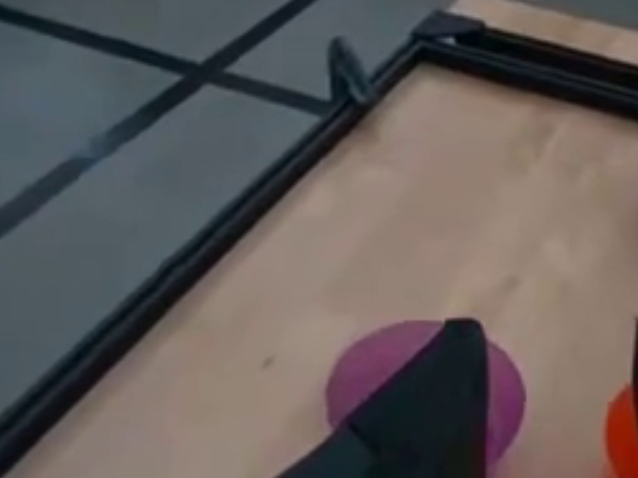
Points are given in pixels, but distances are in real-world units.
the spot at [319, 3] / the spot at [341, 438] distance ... 256.3 centimeters.
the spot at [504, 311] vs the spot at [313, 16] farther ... The spot at [313, 16].
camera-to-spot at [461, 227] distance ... 66.3 centimeters.
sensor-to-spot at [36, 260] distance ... 176.1 centimeters.
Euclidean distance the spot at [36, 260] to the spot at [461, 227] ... 127.9 centimeters.
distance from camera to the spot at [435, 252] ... 64.2 centimeters.
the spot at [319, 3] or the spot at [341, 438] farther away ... The spot at [319, 3].
